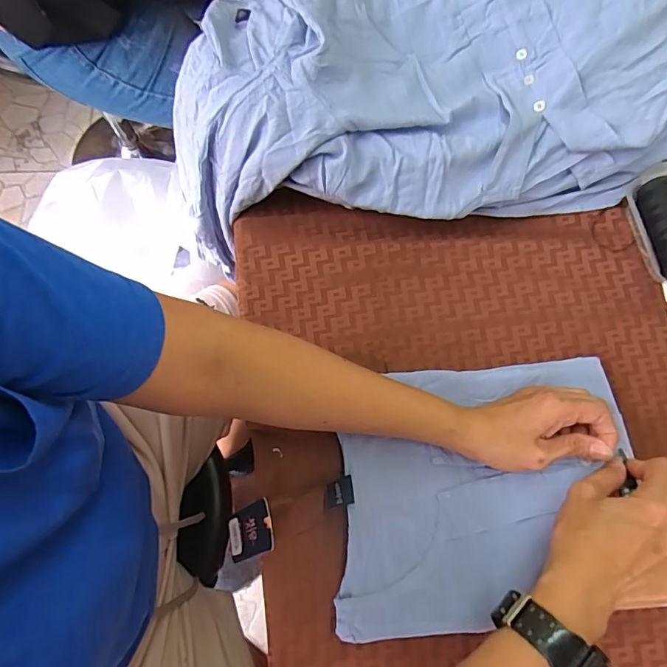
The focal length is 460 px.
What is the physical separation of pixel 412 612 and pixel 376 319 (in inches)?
10.45

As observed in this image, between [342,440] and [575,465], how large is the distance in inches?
8.12

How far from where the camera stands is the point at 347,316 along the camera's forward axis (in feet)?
1.609

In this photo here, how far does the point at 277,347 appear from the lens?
350 mm

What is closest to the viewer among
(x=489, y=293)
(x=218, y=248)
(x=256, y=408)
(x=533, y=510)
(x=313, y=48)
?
(x=256, y=408)

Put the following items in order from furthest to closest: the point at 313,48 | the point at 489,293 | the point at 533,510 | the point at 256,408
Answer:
the point at 489,293, the point at 313,48, the point at 533,510, the point at 256,408

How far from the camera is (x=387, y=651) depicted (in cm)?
40.1

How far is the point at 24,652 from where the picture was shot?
23.7 centimetres

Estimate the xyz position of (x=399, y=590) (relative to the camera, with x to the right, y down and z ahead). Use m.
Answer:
(0.055, 0.212, 0.383)

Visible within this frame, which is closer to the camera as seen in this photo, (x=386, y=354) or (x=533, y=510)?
(x=533, y=510)

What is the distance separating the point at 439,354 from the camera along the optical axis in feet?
1.556

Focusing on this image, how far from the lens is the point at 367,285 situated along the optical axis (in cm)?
49.7

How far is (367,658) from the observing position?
0.401 m

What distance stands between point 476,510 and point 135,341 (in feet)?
1.034

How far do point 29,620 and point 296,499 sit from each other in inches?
8.97

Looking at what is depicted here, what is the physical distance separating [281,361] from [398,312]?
0.596 ft

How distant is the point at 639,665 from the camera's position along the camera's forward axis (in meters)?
0.395

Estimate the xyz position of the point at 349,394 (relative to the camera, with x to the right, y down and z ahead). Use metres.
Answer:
(0.013, 0.048, 0.368)

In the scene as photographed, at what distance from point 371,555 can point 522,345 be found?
25.3cm

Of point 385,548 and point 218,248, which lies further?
point 218,248

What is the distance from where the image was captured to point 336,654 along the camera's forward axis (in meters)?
0.402

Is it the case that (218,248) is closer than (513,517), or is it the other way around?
(513,517)

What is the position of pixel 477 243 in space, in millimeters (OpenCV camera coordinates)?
(157, -98, 507)
